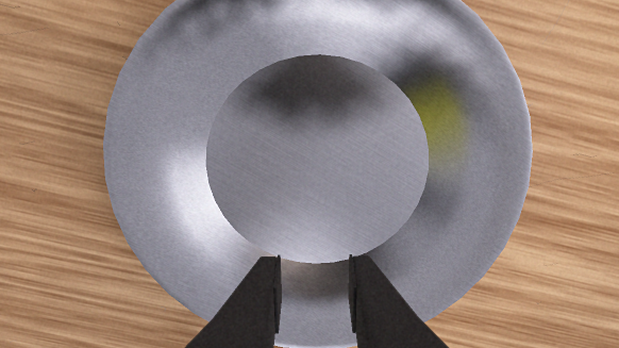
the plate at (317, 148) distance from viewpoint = 212 mm
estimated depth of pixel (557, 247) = 234 mm
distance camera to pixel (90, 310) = 250 mm
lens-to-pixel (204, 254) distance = 223 mm
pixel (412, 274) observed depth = 226 mm
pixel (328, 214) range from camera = 224 mm
